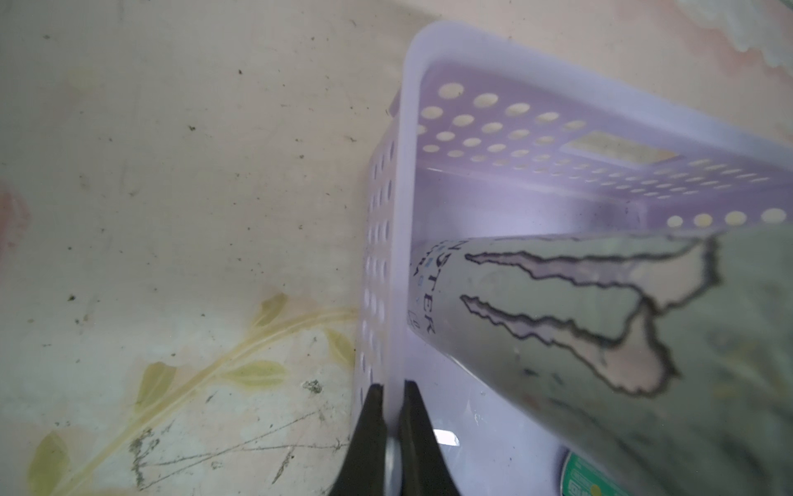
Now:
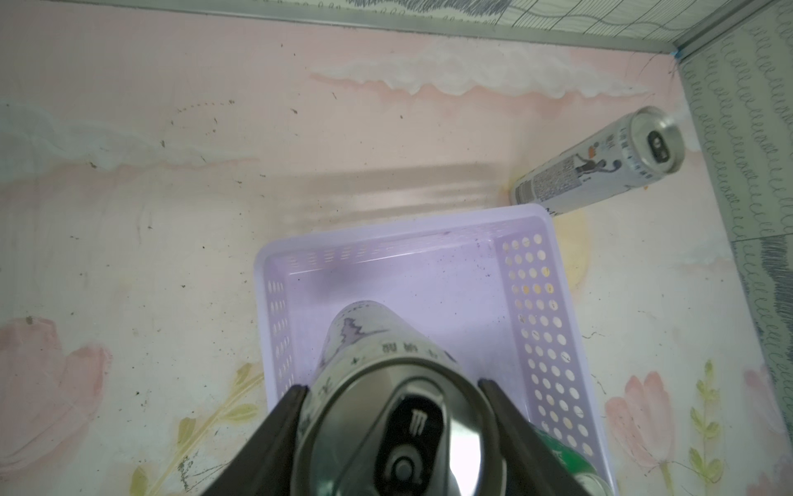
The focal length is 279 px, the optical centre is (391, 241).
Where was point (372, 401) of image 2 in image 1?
moved
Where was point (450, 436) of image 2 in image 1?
moved
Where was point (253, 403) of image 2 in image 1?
[280, 362]
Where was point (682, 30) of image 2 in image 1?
out of view
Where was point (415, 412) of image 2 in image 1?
moved
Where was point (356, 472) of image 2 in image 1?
moved
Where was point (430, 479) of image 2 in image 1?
moved
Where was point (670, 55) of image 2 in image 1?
out of view
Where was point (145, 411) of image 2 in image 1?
[83, 334]
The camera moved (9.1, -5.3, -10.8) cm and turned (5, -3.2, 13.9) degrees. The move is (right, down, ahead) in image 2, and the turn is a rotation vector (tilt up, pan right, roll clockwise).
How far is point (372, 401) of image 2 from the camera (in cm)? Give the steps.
In image 1: it moved, so can't triangulate
Depth by eye ≈ 6.9 cm
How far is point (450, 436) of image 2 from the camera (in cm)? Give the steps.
In image 1: it moved, so can't triangulate
Depth by eye ≈ 7.0 cm
